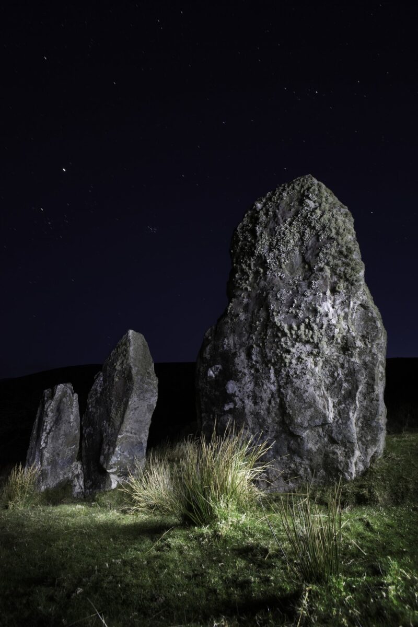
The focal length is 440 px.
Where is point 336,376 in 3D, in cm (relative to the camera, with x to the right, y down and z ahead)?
(159, 79, 555)

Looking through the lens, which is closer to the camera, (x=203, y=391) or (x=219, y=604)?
(x=219, y=604)

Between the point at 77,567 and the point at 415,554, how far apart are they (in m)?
2.54

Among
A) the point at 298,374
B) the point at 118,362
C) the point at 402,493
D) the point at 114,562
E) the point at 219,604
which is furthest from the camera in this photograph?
the point at 118,362

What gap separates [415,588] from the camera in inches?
91.0

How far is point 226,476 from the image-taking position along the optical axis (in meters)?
4.28

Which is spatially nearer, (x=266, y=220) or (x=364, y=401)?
(x=364, y=401)

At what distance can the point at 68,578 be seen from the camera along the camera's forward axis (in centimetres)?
320

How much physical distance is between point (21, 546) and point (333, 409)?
3.67 m

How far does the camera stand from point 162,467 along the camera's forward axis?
5.38 m

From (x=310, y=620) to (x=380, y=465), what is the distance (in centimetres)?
350

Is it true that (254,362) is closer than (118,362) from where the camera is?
Yes

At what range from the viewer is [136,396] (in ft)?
23.7

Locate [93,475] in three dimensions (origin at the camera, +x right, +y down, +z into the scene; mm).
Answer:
(-1840, 2580, 7051)

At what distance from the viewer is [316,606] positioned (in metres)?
2.32

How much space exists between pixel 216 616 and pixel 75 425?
623cm

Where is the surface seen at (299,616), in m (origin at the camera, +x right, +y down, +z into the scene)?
(0.46, 1.53, 2.24)

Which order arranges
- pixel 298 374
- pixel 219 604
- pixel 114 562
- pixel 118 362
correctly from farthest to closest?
pixel 118 362, pixel 298 374, pixel 114 562, pixel 219 604

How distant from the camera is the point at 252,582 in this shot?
2885 mm

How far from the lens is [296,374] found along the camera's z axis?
560cm

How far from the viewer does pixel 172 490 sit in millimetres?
4688

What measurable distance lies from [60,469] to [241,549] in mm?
5101

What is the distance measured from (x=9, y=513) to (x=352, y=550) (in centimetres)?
460
